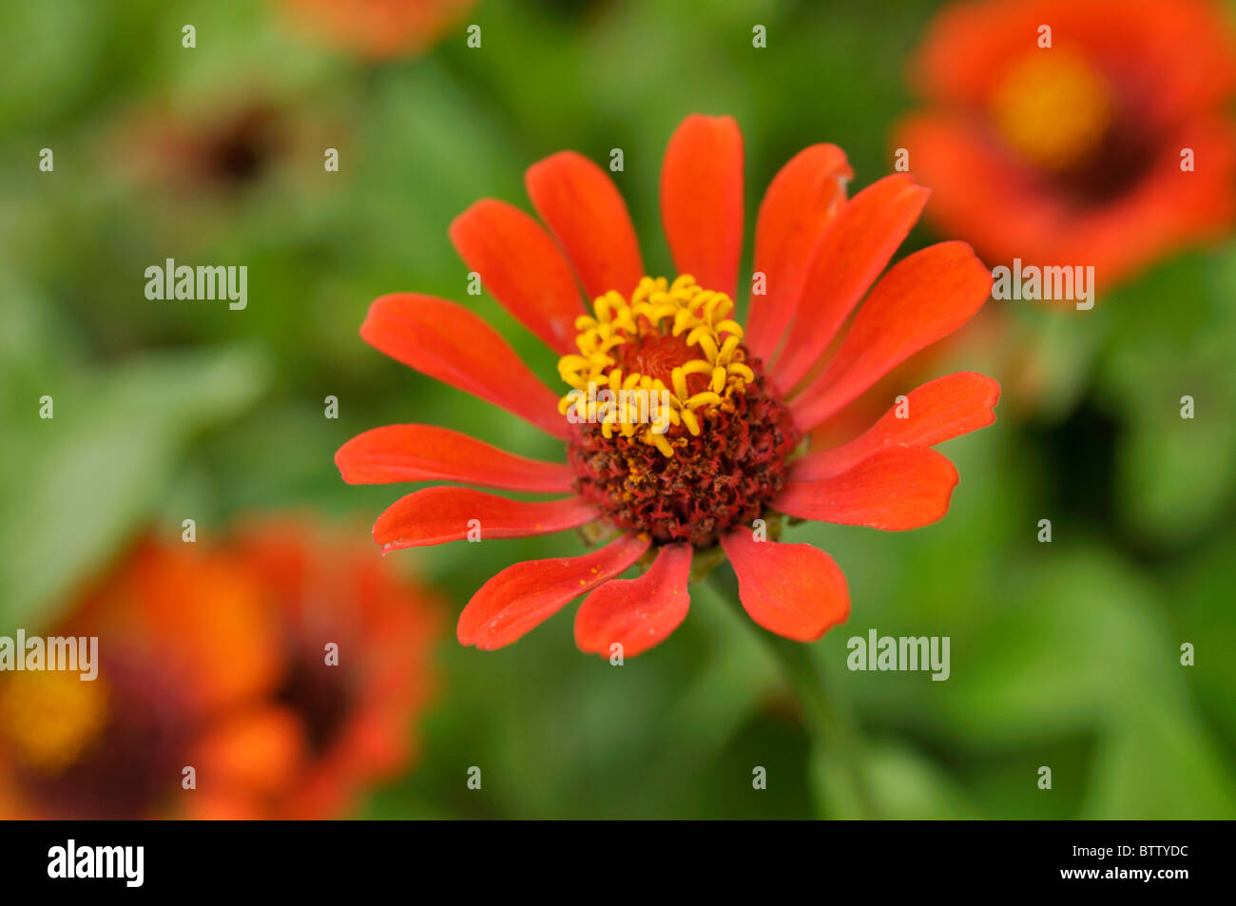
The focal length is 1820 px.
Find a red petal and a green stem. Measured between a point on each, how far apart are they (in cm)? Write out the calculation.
Red petal: pixel (444, 460), depth: about 15.4 cm
Green stem: pixel (811, 697), depth: about 15.4 cm
Difference in the image plane: about 3.7 cm
Depth difference = 15.4 - 15.4 = 0.0 cm
Distance = sqrt(difference in the image plane^2 + depth difference^2) = sqrt(3.7^2 + 0.0^2) = 3.7 cm
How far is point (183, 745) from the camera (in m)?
0.208
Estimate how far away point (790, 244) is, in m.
0.160
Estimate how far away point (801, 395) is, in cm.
16.6
